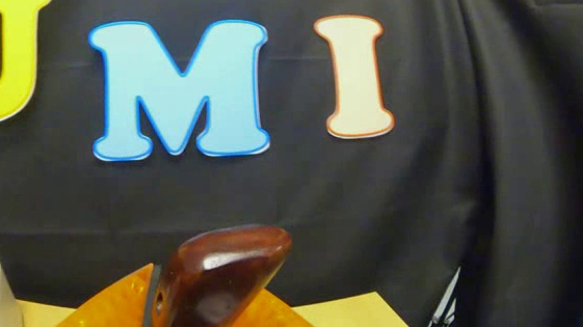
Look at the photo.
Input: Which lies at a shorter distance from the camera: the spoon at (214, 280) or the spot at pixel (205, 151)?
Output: Should be the spoon at (214, 280).
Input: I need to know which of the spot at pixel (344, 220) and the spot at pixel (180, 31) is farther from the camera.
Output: It's the spot at pixel (344, 220).
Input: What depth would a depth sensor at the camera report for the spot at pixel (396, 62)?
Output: 78.5 cm or so.
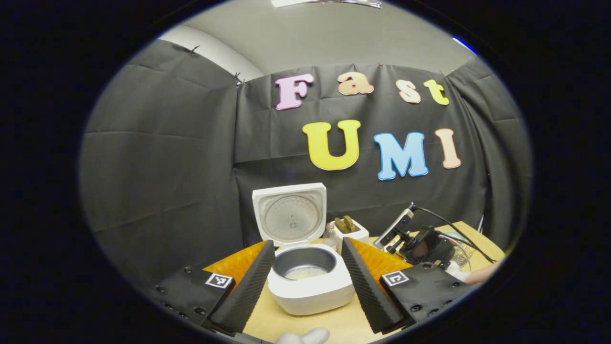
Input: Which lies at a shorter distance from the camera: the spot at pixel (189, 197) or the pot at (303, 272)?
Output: Should be the pot at (303, 272).
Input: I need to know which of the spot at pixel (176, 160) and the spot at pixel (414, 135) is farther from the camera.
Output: It's the spot at pixel (414, 135).
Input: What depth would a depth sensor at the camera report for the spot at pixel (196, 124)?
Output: 69.8 cm or so.
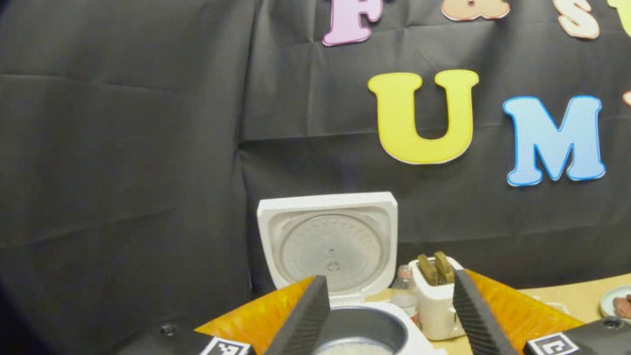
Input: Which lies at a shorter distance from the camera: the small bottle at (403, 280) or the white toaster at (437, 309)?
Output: Should be the white toaster.
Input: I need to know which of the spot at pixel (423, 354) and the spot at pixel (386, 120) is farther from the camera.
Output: It's the spot at pixel (386, 120).
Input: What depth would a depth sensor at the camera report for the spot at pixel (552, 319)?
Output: 6.9 cm or so.
